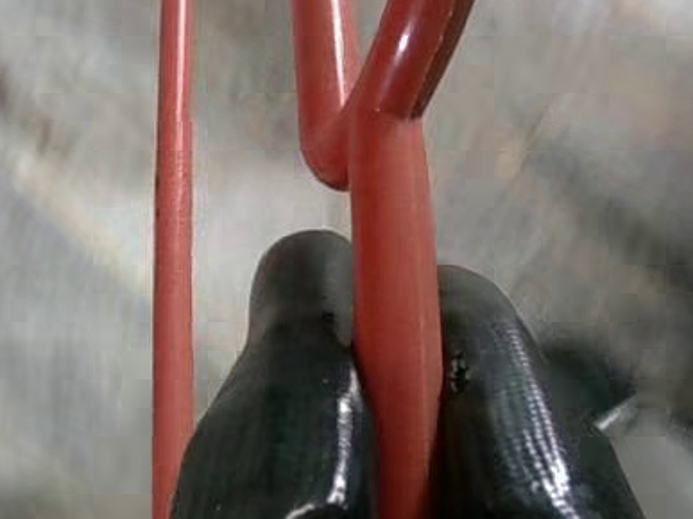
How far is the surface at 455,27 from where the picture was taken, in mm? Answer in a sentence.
Seen from the camera, the surface at 455,27 lies at a depth of 62 mm.
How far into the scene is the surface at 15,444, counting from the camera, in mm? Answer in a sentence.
The depth of the surface at 15,444 is 712 mm.
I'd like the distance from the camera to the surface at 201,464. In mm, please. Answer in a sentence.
The distance from the camera to the surface at 201,464 comes out to 59 mm.
